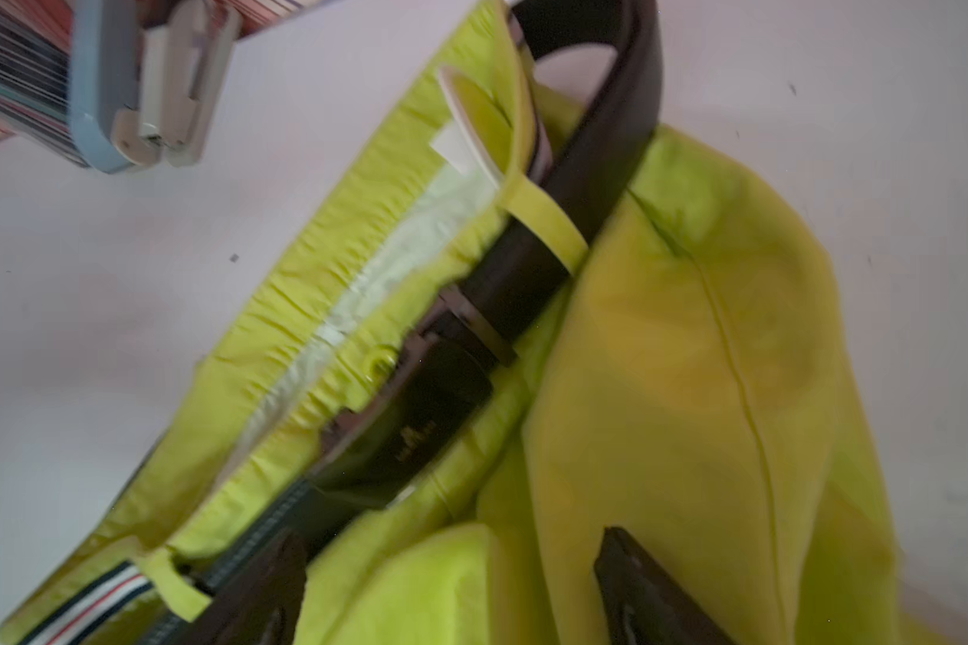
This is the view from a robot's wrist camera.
How should I move — left/right, up/down — so the gripper aims at the long black leather-like belt at (581, 154)? (in meters) Answer in JSON. Count right and up as positive.
=> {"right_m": 0.045, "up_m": 0.075}
How far should I advance the hand so its fingertips are level with the long black leather-like belt at (581, 154)? (in meters) Answer in JSON.
=> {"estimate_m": 0.097}
